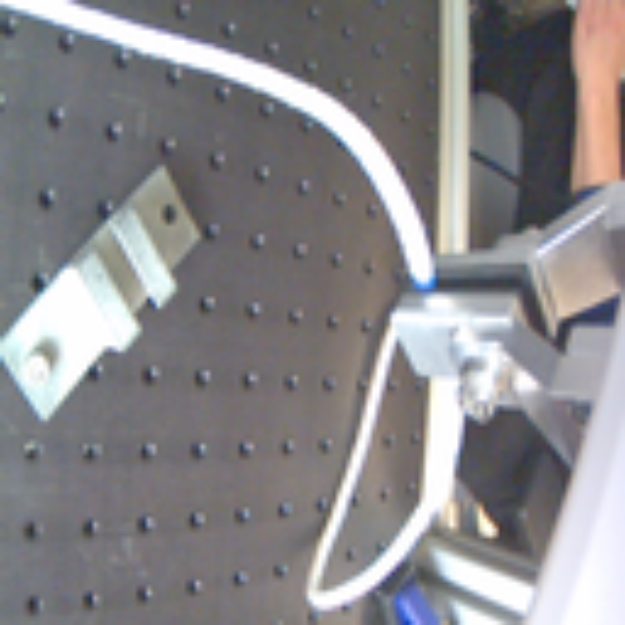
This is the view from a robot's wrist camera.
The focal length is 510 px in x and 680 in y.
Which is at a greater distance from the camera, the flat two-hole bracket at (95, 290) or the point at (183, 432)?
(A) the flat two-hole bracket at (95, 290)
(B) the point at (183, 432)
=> (B)
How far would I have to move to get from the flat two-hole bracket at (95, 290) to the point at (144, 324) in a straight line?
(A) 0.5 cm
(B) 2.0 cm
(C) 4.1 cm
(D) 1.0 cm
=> (C)
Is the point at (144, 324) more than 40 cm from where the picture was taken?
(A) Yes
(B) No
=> (B)
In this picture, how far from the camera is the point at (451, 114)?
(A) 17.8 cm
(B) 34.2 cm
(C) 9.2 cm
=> (B)
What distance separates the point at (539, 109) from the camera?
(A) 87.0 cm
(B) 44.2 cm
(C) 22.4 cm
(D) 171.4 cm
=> (A)
